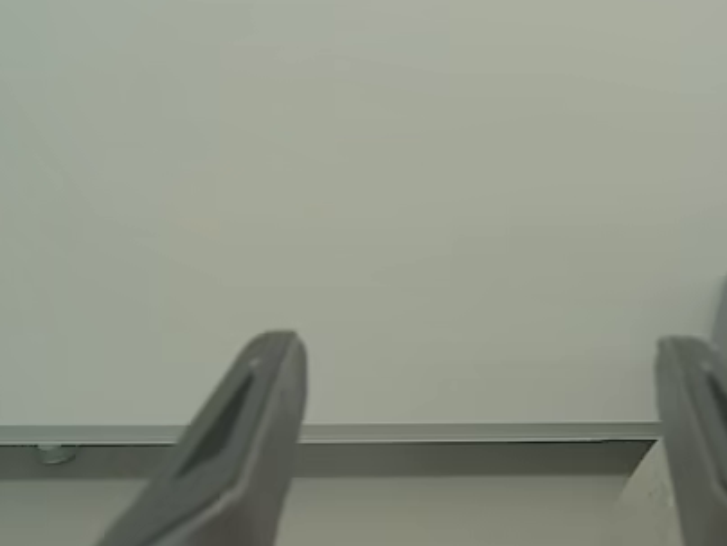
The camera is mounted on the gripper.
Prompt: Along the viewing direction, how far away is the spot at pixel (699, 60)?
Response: 0.546 m

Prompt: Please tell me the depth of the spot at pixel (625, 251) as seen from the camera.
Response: 0.621 m

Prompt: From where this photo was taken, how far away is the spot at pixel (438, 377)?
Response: 0.687 m

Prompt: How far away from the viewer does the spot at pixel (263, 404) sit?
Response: 0.095 m

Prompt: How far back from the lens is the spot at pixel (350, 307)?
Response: 0.654 m

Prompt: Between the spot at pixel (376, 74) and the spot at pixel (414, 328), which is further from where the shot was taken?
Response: the spot at pixel (414, 328)

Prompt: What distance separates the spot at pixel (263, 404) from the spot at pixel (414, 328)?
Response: 0.571 m

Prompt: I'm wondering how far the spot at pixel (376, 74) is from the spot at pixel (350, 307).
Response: 0.178 m

